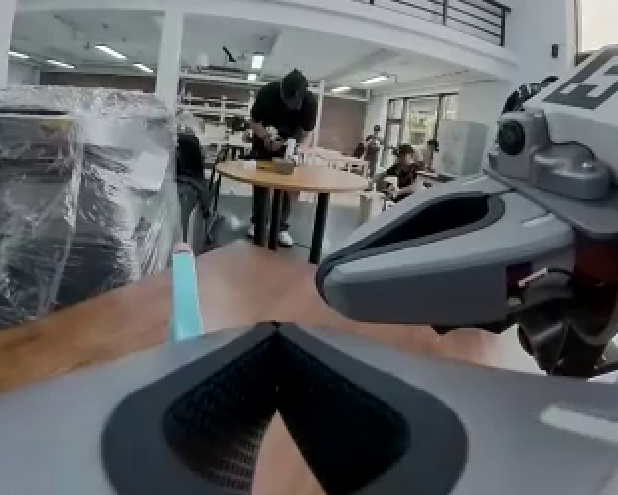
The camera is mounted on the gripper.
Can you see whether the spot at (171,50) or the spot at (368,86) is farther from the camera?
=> spot at (368,86)
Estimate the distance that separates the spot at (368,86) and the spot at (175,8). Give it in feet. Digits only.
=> 11.3
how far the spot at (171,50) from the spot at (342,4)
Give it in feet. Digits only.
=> 7.4
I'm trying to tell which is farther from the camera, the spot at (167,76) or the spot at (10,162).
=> spot at (167,76)
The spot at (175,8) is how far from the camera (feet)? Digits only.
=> 8.7
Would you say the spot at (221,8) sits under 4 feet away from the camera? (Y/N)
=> N.
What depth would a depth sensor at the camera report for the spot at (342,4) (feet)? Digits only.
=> 9.8
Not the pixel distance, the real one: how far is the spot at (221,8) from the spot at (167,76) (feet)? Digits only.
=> 3.6
